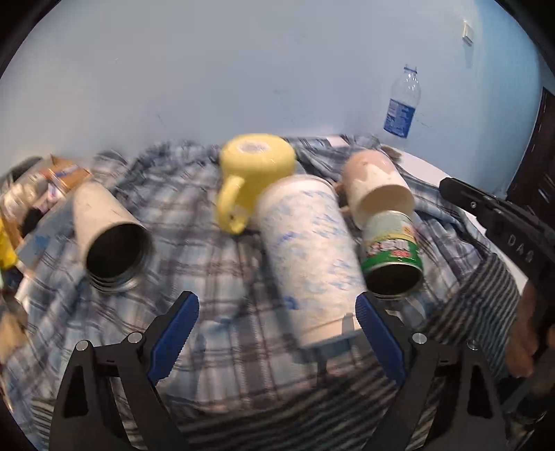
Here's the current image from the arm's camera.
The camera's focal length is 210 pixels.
- distance camera point (426, 112)
- about 19.5 inches
- closer one? point (151, 270) / point (331, 134)
- point (151, 270)
- Depth estimate for point (248, 84), please.
- about 13.6 inches
- Farther one, point (144, 273) or point (331, 180)?
- point (331, 180)
- Work out how far point (154, 266) is from the camera's viewpoint.
- about 7.7 inches
